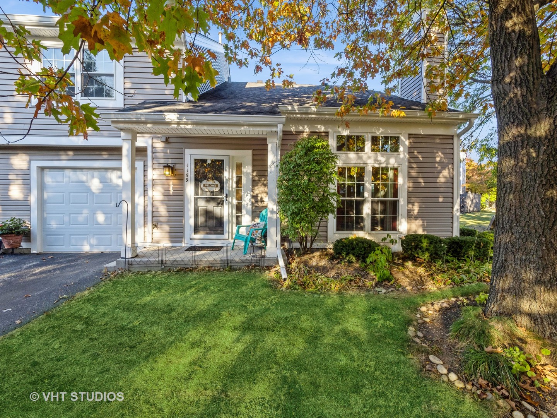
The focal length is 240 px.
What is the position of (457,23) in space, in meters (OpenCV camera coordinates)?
(3.22, -3.34, 4.28)

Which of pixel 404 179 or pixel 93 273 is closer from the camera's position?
pixel 93 273

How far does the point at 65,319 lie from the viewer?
2701mm

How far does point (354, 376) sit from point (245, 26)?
17.6ft

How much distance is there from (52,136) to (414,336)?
773 centimetres

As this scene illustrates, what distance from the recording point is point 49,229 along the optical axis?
557 centimetres

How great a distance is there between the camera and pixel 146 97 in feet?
18.7

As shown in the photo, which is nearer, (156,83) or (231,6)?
(231,6)

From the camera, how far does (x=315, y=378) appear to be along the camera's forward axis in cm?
187

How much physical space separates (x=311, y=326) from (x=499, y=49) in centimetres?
338

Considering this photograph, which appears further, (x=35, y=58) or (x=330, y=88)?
(x=330, y=88)

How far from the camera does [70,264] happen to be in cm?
470

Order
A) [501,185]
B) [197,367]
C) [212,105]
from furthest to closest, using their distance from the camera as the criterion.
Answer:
1. [212,105]
2. [501,185]
3. [197,367]

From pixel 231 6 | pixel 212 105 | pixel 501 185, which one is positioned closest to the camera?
pixel 501 185

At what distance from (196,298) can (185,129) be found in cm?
313

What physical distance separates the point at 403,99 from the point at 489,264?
476cm

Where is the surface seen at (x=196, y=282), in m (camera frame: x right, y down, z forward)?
(-1.29, 1.16, 3.75)

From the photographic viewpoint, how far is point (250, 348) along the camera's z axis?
222 cm

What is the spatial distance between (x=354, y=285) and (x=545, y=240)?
2.16 m

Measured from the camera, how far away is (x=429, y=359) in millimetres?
2066

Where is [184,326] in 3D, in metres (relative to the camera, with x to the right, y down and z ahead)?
(-1.02, 1.27, 2.57)

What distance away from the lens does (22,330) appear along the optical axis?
2.48 meters

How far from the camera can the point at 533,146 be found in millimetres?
2160
